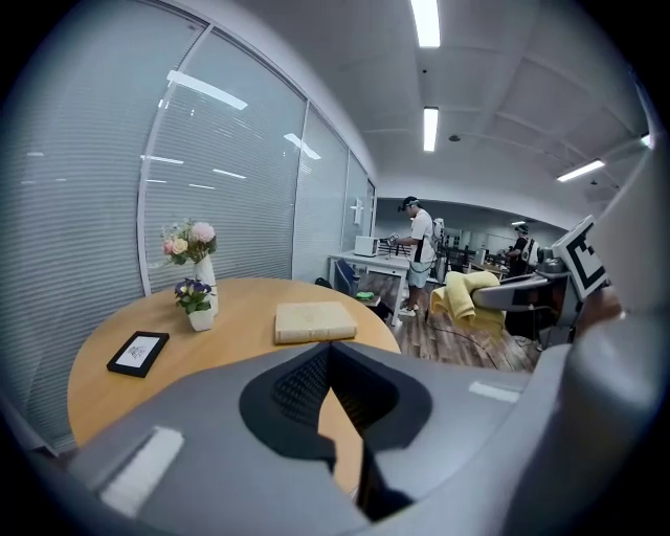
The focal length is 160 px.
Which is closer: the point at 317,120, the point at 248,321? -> the point at 248,321
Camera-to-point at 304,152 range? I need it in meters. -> about 1.29 m
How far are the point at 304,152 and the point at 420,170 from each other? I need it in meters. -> about 3.49 m
